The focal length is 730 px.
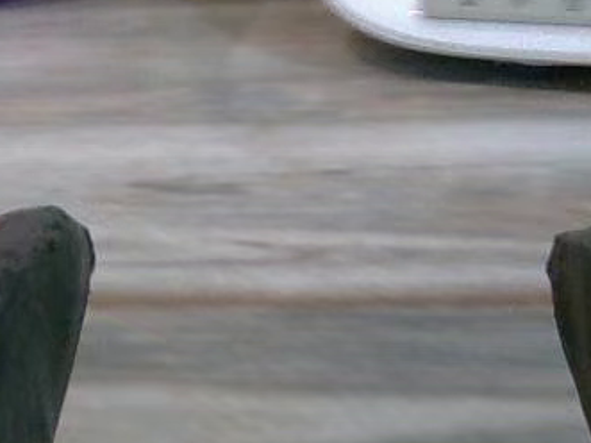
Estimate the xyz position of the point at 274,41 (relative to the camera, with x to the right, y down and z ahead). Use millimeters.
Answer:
(-14, -110, 440)

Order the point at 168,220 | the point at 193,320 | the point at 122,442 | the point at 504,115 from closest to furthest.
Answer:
1. the point at 122,442
2. the point at 193,320
3. the point at 168,220
4. the point at 504,115

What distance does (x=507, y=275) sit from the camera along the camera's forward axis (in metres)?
0.229

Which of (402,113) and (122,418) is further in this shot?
(402,113)

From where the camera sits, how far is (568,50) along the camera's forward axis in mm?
348

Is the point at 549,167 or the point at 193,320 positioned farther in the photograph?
the point at 549,167

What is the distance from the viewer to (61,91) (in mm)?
373

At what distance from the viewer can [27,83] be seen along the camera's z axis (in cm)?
38.7

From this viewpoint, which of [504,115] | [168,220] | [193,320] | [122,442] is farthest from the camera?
[504,115]

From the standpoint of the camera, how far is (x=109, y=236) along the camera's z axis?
9.89 inches

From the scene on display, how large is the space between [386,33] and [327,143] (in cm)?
8.8

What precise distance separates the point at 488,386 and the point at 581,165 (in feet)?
0.466

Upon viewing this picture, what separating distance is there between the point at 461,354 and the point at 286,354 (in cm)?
4.8

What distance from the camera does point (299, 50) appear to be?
423mm

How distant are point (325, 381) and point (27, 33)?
1.211ft

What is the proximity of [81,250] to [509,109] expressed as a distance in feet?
0.934

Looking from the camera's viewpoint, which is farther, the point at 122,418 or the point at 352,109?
the point at 352,109

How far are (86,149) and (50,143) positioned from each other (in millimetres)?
19

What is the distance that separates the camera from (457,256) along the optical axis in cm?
23.9

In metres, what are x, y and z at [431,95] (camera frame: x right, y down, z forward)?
(0.067, -0.063, 0.362)

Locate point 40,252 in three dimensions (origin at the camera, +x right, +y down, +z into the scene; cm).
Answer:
(-3.0, 0.4, 8.3)

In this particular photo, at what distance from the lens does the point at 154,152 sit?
1.018ft

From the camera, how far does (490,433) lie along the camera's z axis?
17.4 cm
